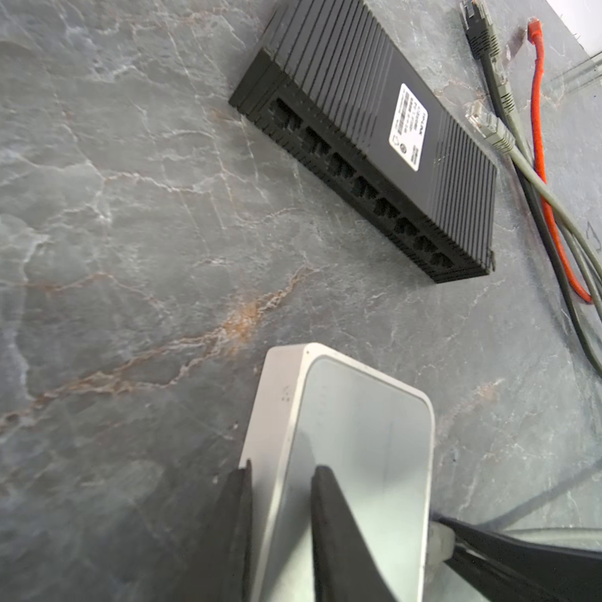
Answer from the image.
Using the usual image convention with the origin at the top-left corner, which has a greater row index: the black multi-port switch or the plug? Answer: the plug
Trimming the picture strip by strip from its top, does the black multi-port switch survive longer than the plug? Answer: no
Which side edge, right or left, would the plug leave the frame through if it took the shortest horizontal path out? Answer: right
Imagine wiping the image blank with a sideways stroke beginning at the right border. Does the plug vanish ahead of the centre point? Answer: yes
